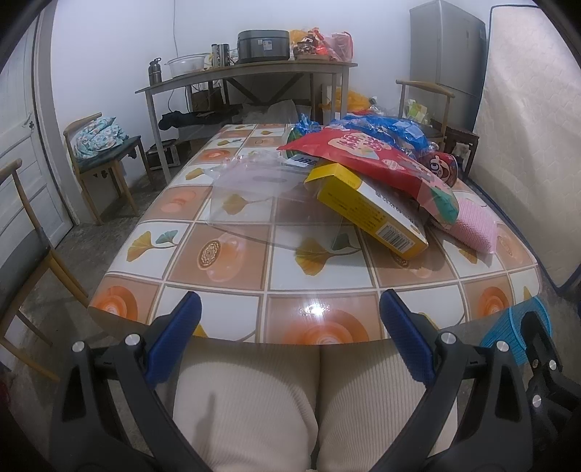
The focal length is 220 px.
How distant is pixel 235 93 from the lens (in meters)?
1.863

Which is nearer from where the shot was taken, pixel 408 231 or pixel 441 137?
pixel 408 231

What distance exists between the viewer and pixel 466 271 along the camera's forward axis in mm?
194

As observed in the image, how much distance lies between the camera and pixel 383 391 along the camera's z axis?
15.1 cm

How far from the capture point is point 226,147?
1.628 ft

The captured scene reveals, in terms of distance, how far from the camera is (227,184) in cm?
25.5

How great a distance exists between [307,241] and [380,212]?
0.085m

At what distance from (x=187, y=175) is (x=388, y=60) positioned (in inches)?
97.01

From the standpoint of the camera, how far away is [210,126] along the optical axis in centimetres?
120.7

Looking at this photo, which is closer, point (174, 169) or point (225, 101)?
point (174, 169)

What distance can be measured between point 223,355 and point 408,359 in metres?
0.163

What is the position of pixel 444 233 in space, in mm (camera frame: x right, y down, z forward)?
(202, 2, 245)

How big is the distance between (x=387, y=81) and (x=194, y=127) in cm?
200.2

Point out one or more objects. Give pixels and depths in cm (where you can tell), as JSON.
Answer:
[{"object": "side table", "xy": [247, 72], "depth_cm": 89.0}, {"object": "blue mesh basket", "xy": [516, 330]}, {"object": "red can", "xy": [443, 163], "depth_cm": 29.7}, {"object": "blue wrapper", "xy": [392, 127], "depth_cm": 30.6}, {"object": "pink sponge", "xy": [476, 225], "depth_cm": 20.8}, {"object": "tiled table", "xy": [232, 276], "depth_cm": 20.2}]

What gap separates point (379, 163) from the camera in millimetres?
199

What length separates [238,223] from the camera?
26.6 cm

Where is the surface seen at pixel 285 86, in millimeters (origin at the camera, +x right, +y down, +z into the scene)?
(-52, -1279, 1669)

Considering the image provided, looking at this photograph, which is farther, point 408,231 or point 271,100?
point 271,100
